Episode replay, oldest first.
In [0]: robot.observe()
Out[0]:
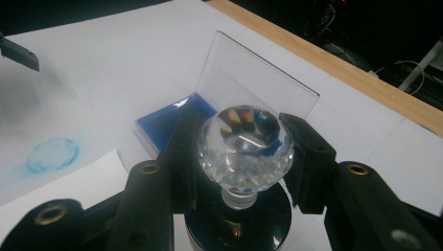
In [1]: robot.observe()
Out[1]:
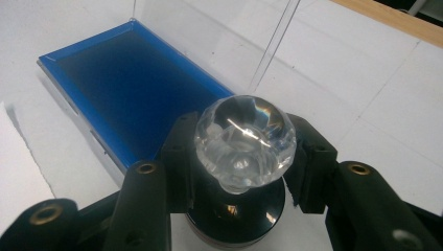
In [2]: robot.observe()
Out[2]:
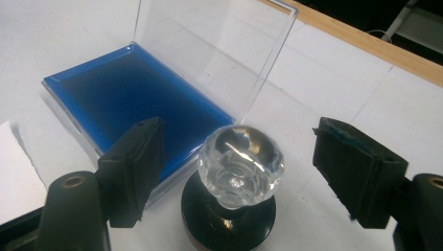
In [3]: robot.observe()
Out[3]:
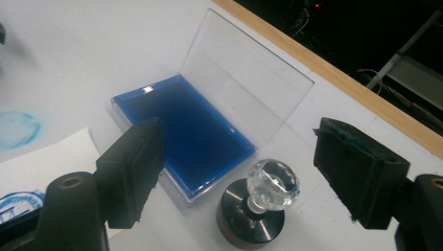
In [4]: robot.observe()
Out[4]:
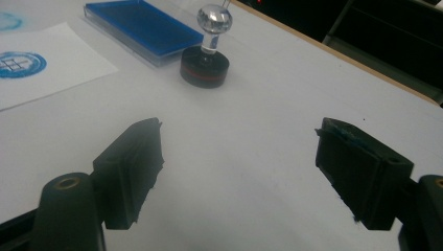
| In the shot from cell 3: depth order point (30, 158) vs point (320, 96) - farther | point (320, 96) |
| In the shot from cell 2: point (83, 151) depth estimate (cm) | 16 |
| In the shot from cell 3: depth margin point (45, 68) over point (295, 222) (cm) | 6 |
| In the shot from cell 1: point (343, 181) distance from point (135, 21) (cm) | 21 |
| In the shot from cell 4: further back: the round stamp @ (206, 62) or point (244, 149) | round stamp @ (206, 62) |
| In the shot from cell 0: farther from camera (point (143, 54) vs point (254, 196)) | point (143, 54) |
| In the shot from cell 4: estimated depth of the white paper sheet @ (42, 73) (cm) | 20 |
